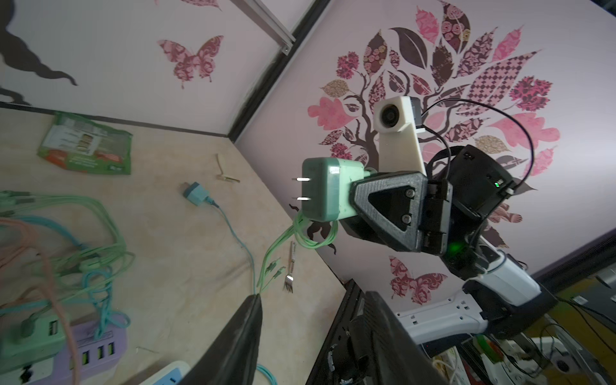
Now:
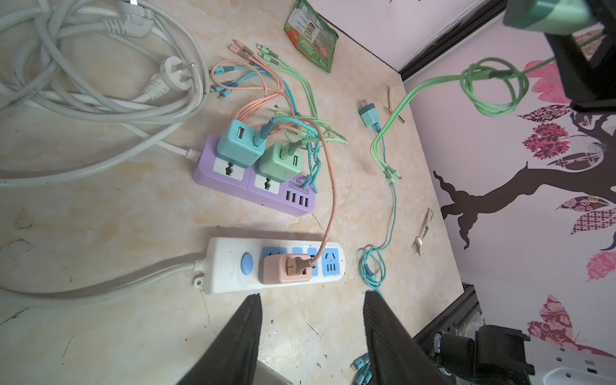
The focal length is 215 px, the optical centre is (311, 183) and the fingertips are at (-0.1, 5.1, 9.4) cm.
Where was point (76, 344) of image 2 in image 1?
out of view
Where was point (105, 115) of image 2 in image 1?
out of view
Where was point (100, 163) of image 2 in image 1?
out of view
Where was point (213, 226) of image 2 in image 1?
out of view
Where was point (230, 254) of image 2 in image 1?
out of view
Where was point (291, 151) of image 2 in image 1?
[27, 330]
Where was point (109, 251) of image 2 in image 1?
out of view
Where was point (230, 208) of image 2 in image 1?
out of view
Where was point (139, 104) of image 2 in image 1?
out of view
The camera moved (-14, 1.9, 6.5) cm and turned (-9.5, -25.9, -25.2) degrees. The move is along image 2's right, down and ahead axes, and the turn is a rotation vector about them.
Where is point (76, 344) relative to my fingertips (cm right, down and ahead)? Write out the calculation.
Same point in image 1: out of view, so can't triangulate
Depth ~ 16.4 cm
Right of the camera ~ -17.9 cm
Down from the camera ~ 11.5 cm
Offset = (right, down, depth) - fingertips = (-17.9, 11.5, 16.4) - (-0.1, 5.1, 9.4) = (-17.8, 6.4, 7.0) cm
Between the fingers? no
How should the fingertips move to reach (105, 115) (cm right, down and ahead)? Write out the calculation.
Same point in image 1: out of view, so can't triangulate
Depth ~ 19.1 cm
Right of the camera ~ -18.4 cm
Down from the camera ~ -5.6 cm
Offset = (right, down, depth) - fingertips = (-18.4, -5.6, 19.1) - (-0.1, 5.1, 9.4) = (-18.3, -10.7, 9.7) cm
Between the fingers? no
